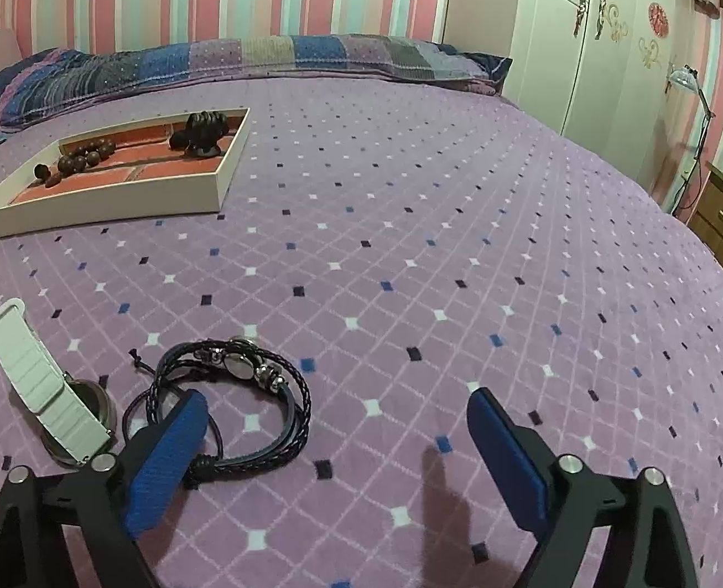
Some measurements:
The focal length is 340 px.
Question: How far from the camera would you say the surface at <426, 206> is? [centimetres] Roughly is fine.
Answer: 31 cm

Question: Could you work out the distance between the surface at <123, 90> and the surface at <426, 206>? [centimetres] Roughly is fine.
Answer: 104 cm

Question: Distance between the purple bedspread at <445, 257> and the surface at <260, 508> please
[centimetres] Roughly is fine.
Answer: 20 cm

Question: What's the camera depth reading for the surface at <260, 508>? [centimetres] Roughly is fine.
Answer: 10 cm

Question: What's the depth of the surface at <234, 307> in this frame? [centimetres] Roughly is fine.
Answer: 18 cm

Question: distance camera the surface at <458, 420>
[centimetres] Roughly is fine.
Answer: 15 cm

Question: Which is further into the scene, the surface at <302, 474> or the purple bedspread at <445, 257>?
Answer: the purple bedspread at <445, 257>

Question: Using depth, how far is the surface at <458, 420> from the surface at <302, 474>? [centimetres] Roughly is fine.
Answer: 7 cm

